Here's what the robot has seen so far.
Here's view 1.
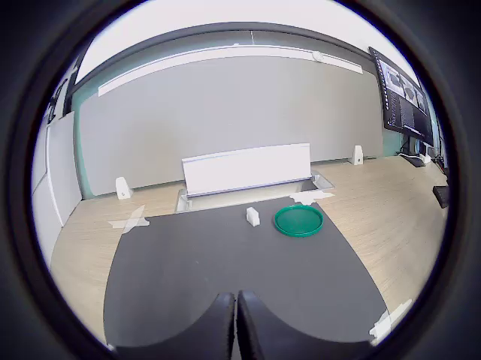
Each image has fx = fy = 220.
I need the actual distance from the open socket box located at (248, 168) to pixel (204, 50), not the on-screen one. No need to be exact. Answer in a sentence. The straight-line distance between the open socket box located at (248, 168) and pixel (204, 50) is 322 mm.
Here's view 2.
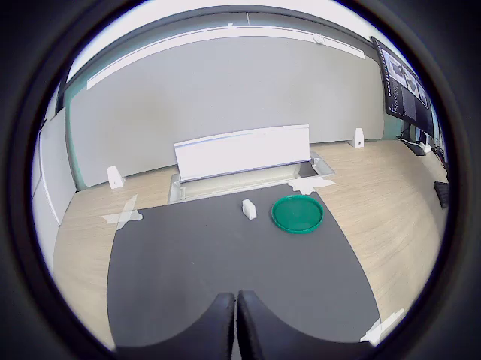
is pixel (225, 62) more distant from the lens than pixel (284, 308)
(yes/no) Yes
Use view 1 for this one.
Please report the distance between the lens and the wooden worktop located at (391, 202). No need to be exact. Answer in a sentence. The camera is separated from the wooden worktop located at (391, 202) by 350 mm.
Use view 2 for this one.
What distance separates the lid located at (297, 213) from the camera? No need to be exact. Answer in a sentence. The camera's distance to the lid located at (297, 213) comes out to 336 mm.
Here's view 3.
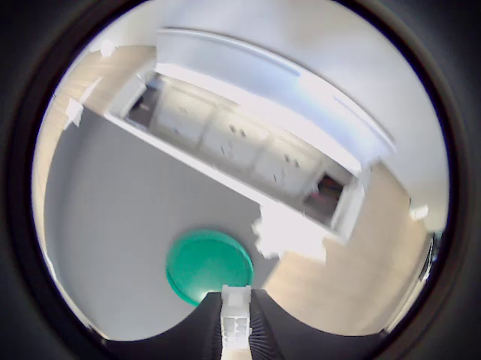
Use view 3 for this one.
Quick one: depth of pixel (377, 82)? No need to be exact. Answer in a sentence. The depth of pixel (377, 82) is 110 mm.
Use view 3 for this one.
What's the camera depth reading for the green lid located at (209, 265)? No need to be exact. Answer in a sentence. Looking through the camera, the green lid located at (209, 265) is about 189 mm away.
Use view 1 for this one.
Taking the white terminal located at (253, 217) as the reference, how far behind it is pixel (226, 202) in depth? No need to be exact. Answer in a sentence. Seen from the camera, pixel (226, 202) lies further off than the white terminal located at (253, 217) by about 175 mm.
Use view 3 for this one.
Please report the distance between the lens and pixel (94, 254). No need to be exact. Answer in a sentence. Measured from the camera, pixel (94, 254) is 170 mm away.
